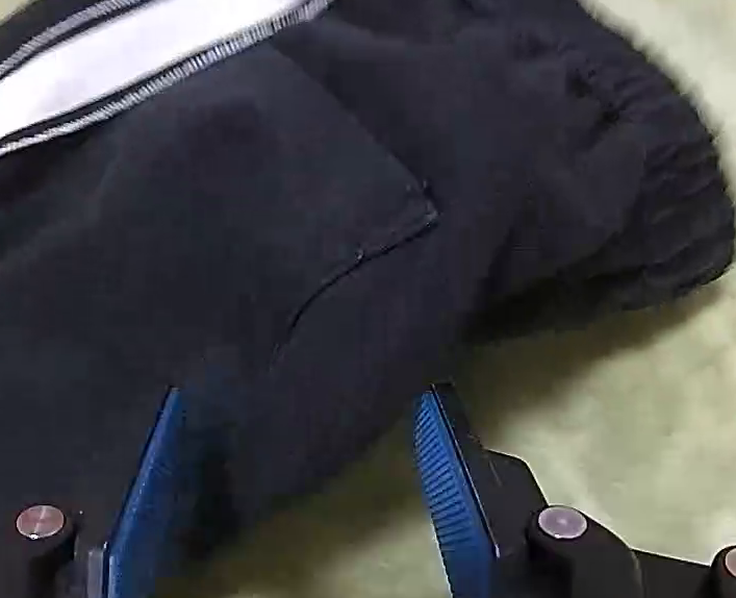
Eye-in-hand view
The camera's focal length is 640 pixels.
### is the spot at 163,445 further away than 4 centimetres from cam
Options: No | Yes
Yes

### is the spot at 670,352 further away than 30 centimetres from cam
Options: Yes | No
No

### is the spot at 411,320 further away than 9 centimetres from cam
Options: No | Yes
Yes

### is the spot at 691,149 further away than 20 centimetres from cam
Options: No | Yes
No

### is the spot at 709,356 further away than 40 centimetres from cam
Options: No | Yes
No

